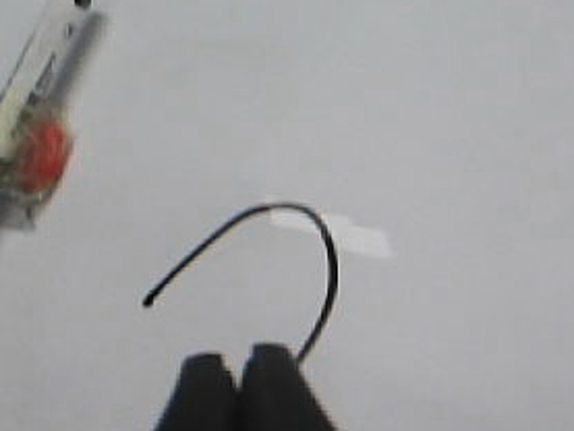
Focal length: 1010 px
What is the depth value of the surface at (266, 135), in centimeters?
35.3 centimeters from the camera.
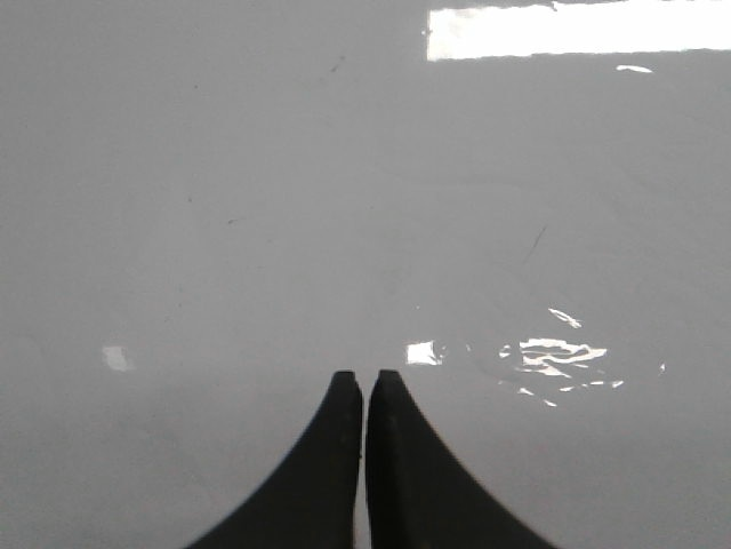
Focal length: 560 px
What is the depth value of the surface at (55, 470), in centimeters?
19.0 centimeters from the camera.
